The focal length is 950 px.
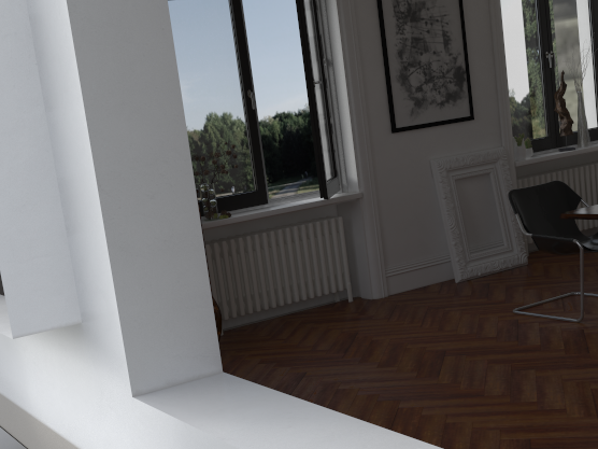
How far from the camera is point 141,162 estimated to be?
8.83ft

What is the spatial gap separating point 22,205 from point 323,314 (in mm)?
4173

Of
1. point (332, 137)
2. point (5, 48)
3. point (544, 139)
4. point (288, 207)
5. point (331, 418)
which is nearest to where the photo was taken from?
point (331, 418)

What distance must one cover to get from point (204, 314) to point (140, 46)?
2.60 ft

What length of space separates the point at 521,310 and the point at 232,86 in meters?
2.79

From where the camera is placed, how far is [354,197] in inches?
309

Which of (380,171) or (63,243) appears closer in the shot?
(63,243)

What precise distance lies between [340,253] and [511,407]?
3330 mm

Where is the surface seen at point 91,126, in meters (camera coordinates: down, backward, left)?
(-0.27, -2.61, 0.57)

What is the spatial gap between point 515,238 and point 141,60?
21.0 ft

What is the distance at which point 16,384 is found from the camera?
5.13 m

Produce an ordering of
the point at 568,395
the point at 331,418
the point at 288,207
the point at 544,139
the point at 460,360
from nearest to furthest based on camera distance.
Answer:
the point at 331,418, the point at 568,395, the point at 460,360, the point at 288,207, the point at 544,139

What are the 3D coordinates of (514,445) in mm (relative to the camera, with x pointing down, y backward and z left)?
(1002, -4350, -977)

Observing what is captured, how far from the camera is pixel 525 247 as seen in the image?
9085 millimetres

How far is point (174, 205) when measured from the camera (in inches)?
108

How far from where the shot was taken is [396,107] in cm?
807

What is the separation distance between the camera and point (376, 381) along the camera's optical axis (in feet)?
18.4

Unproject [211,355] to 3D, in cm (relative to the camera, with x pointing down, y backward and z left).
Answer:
(39, -283, 26)

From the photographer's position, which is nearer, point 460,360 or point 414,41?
point 460,360

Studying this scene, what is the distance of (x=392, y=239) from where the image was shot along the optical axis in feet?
26.6

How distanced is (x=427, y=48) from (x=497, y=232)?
5.80ft

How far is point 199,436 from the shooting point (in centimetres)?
309

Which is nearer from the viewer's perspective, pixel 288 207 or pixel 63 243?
pixel 63 243
